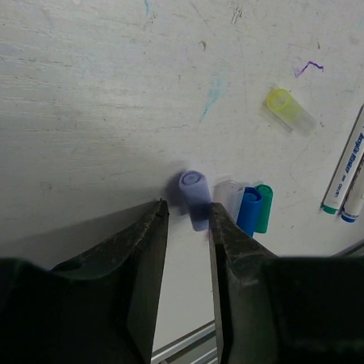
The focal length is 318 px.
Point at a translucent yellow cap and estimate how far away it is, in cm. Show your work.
Pixel: (291, 111)
Edges: (281, 120), (298, 103)
Size in the image = √((298 − 281)² + (120 − 103)²) = 24 px
Real size ≈ 1.3 cm
Depth = focal length × real size / size in the image = 318 × 1.3 / 24 = 17.2 cm
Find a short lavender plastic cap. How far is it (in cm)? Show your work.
Pixel: (193, 193)
Edges: (186, 203), (209, 197)
Size in the image = √((209 − 186)² + (203 − 197)²) = 24 px
Real size ≈ 1.2 cm
Depth = focal length × real size / size in the image = 318 × 1.2 / 24 = 15.9 cm
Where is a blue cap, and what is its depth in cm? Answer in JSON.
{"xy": [248, 210], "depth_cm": 17.9}
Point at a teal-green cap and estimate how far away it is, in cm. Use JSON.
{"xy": [264, 207], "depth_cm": 19.3}
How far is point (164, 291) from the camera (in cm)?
18.5
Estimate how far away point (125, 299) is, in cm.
7.5
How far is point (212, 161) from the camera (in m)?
0.160
